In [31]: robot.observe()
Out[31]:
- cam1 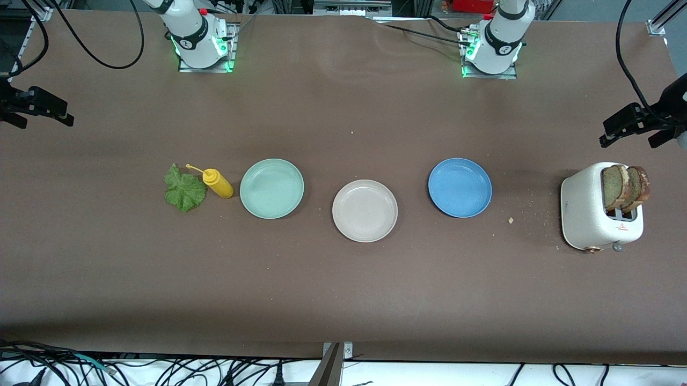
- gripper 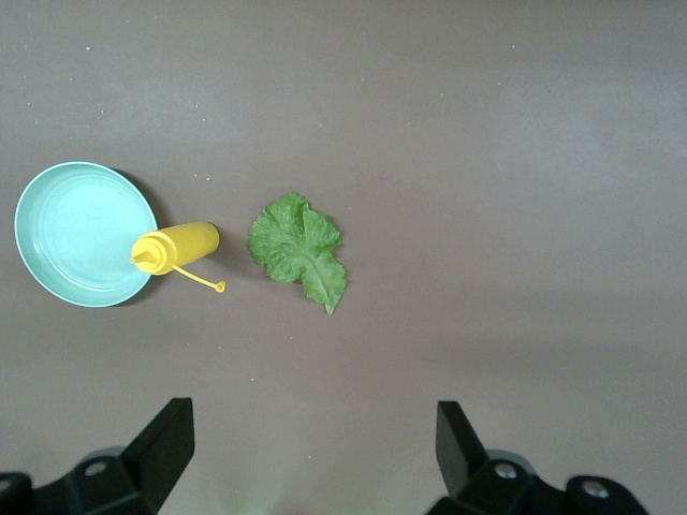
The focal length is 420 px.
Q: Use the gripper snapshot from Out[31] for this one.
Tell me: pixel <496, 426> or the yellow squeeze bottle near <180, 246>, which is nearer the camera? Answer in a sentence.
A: Looking at pixel <496, 426> and the yellow squeeze bottle near <180, 246>, the camera sits closer to the yellow squeeze bottle near <180, 246>.
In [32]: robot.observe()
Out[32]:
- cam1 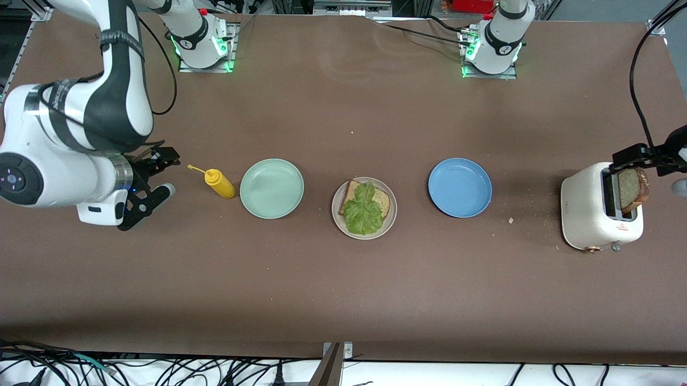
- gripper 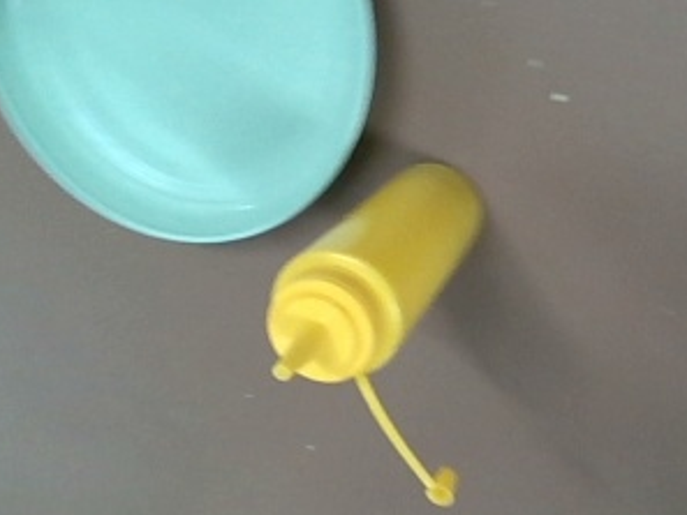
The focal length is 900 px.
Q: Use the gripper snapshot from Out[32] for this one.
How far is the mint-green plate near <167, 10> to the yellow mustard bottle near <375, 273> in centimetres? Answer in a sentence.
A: A string stretched from the mint-green plate near <167, 10> to the yellow mustard bottle near <375, 273> would measure 20.4 cm.
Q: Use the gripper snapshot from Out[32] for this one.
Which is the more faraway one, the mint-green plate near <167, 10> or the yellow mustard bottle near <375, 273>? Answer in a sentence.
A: Of the mint-green plate near <167, 10> and the yellow mustard bottle near <375, 273>, the one sitting further away is the mint-green plate.
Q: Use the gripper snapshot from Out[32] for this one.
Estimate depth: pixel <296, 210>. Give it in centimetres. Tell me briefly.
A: The range from the camera to pixel <296, 210> is 43.5 cm.
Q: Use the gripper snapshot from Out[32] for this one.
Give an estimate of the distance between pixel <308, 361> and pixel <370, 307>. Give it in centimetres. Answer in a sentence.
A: The segment joining pixel <308, 361> and pixel <370, 307> has a length of 2.9 cm.
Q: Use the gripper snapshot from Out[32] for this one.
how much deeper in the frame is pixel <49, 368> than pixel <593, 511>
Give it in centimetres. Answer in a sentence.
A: How much farther pixel <49, 368> is than pixel <593, 511> from the camera: 9.8 cm.
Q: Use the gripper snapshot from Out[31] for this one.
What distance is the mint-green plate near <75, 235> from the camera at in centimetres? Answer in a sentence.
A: Relative to the camera, the mint-green plate near <75, 235> sits at a depth of 57.9 cm.
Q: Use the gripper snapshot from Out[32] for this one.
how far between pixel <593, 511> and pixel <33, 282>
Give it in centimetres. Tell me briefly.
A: Going straight from pixel <593, 511> to pixel <33, 282> covers 34.1 cm.
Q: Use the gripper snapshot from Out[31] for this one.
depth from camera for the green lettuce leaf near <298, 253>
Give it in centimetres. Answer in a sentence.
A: From the lens, the green lettuce leaf near <298, 253> is about 56.1 cm away.
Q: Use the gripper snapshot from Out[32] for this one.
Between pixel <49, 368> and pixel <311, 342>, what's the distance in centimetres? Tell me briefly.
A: The straight-line distance between pixel <49, 368> and pixel <311, 342> is 30.2 cm.
